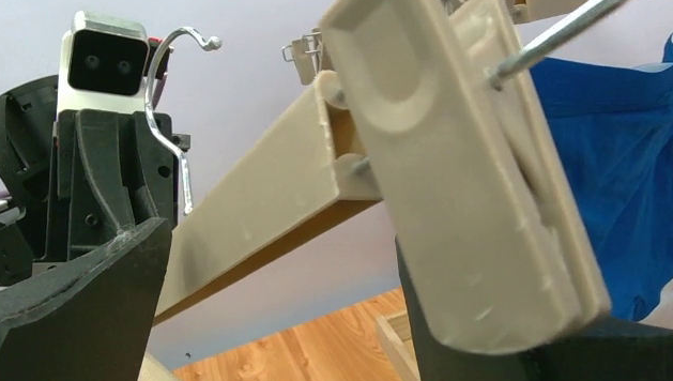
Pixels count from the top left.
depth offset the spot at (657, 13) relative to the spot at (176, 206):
292 millimeters.
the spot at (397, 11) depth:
61 millimeters.
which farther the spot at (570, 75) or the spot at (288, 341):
The spot at (288, 341).
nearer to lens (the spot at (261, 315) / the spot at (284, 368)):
The spot at (284, 368).
